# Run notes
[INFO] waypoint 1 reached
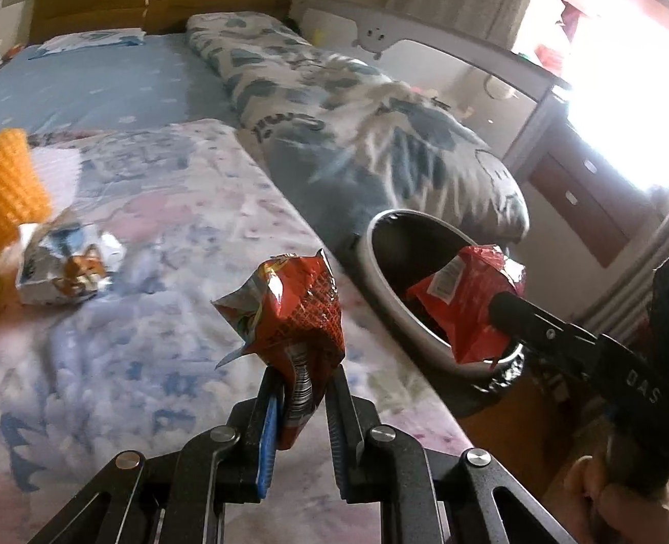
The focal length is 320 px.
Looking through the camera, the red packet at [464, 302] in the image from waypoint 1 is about 16cm away.
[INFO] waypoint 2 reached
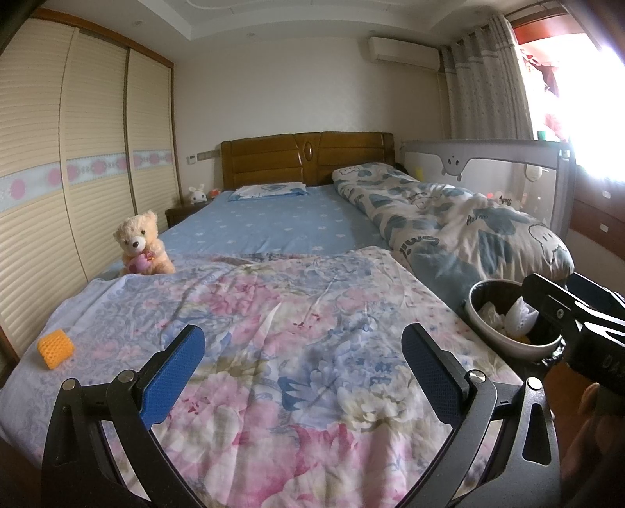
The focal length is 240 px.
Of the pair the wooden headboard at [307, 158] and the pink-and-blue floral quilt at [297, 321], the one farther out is the wooden headboard.
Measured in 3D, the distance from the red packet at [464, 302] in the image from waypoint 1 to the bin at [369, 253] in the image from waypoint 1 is 12cm.
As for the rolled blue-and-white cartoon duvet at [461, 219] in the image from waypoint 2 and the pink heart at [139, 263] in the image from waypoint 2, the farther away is the rolled blue-and-white cartoon duvet.
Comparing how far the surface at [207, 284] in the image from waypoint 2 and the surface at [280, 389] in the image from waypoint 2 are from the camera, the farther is the surface at [207, 284] in the image from waypoint 2.
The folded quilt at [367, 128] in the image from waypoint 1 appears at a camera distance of 48cm.
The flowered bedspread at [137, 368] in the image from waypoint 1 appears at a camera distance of 15cm.
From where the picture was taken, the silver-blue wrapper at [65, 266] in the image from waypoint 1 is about 14cm away.
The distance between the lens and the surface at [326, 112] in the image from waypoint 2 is 214cm.
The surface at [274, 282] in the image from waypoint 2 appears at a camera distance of 47cm.
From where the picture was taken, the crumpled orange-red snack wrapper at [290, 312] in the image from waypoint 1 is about 9cm away.
